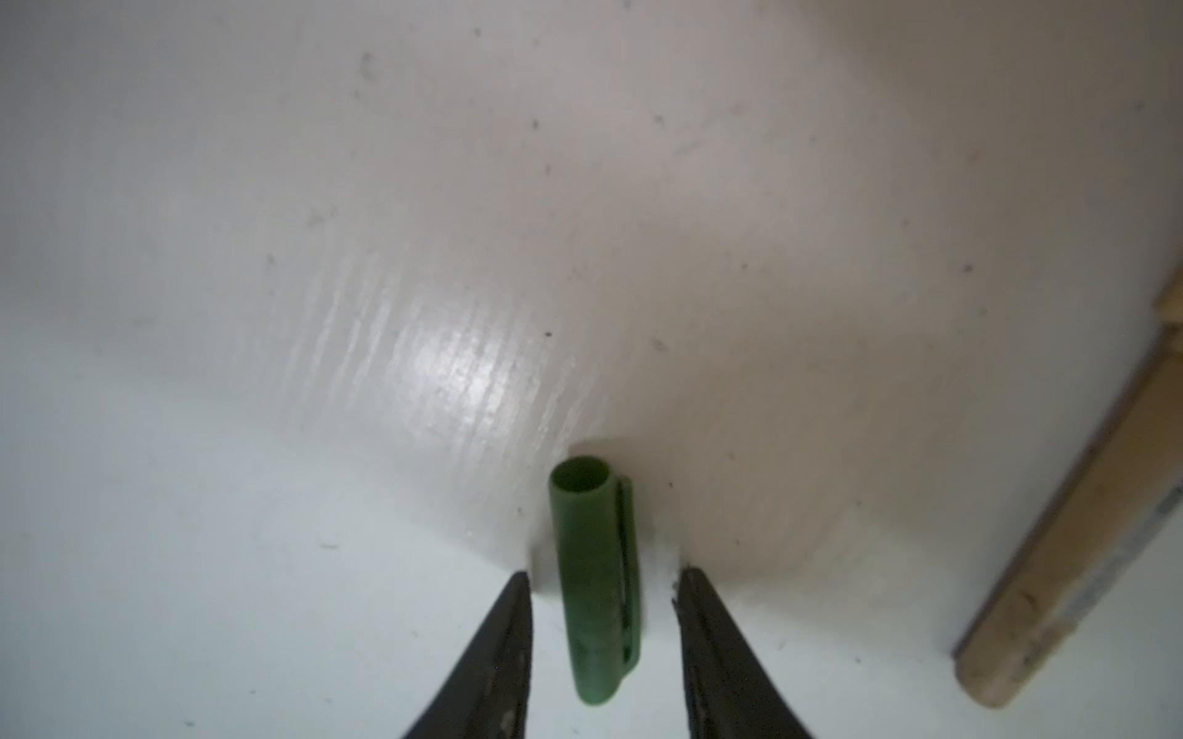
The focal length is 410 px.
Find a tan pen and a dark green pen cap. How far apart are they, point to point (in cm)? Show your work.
Tan pen: pixel (1055, 562), depth ~ 8.4 cm
Dark green pen cap: pixel (589, 544), depth ~ 8.0 cm
Difference in the image plane ~ 9.5 cm
Depth difference = 8.4 - 8.0 = 0.4 cm
Total distance = sqrt(difference in the image plane**2 + depth difference**2) = sqrt(9.5**2 + 0.4**2) = 9.5 cm
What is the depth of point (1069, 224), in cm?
6.8
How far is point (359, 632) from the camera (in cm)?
10.7
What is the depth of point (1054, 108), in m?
0.062
